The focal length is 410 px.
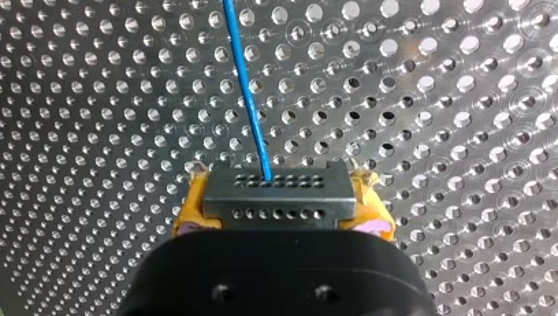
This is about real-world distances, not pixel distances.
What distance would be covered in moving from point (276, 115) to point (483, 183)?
0.13m

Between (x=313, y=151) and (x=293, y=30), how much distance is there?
76 mm

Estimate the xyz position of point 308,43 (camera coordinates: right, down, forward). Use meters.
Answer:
(0.017, -0.066, 0.236)

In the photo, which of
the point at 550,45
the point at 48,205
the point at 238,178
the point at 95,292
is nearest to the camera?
the point at 238,178

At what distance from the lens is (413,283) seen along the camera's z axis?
78mm

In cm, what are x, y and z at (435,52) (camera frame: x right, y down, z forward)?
(8.3, -5.6, 21.8)

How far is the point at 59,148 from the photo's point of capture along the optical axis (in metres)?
0.34

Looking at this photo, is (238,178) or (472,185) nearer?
(238,178)

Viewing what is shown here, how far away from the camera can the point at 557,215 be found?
0.23 metres

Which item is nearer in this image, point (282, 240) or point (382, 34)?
point (282, 240)

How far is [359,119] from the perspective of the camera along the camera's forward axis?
249 mm

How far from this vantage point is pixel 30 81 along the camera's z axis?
1.029ft

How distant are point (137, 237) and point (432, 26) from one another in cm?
28.2

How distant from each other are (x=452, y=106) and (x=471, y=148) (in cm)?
2.8

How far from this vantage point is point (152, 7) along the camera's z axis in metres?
0.26

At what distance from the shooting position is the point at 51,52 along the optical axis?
0.29 m

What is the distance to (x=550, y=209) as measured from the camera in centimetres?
23.5

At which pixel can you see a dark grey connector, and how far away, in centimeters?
(276, 182), 12.3 centimeters

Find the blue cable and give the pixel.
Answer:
(246, 81)
